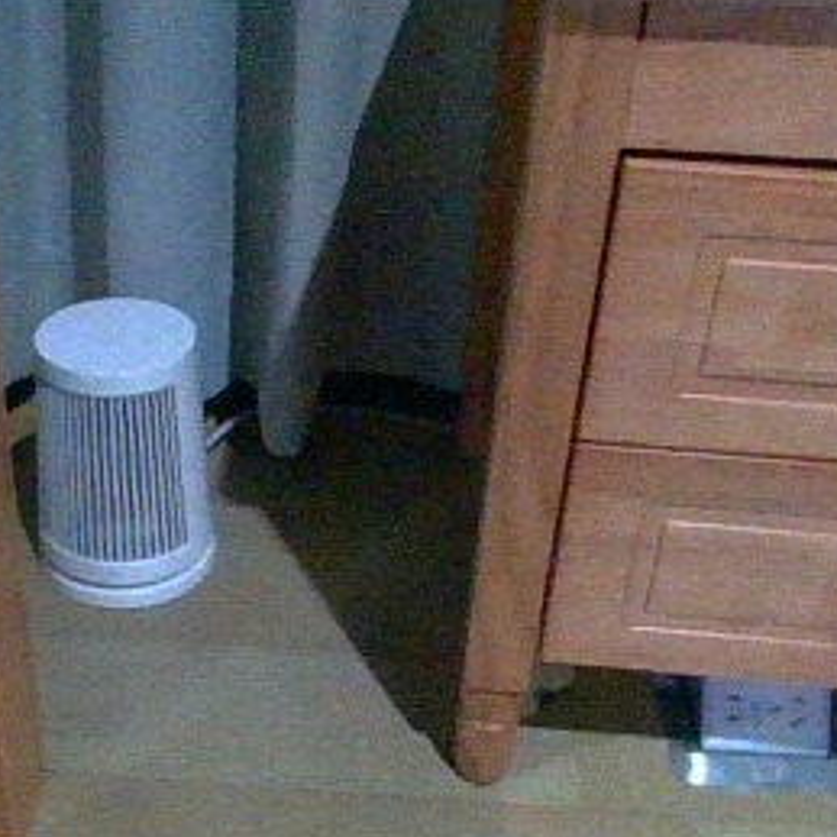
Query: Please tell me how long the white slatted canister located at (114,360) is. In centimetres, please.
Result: 21.9
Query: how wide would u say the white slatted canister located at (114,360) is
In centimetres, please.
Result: 11.1
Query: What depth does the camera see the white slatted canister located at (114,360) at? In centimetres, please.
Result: 86.0
